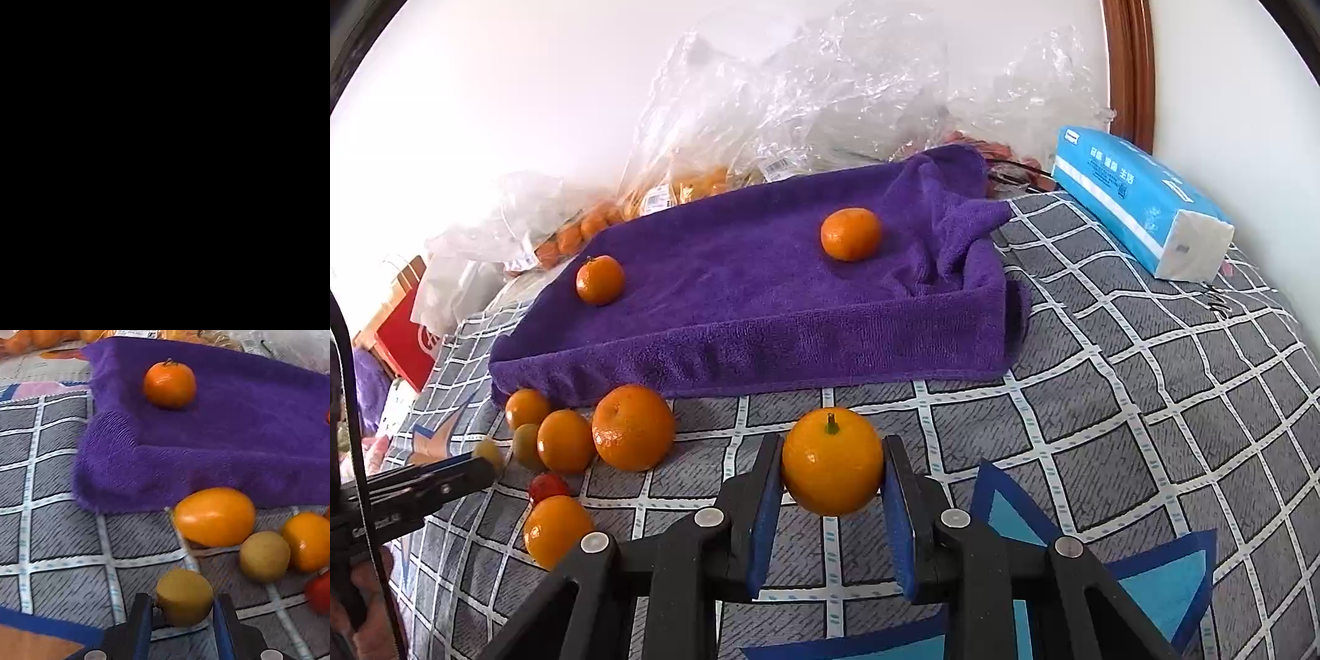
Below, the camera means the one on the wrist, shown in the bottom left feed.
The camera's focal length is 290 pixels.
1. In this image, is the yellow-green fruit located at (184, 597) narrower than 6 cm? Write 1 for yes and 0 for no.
1
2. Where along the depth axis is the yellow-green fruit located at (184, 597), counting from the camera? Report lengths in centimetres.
11.1 cm
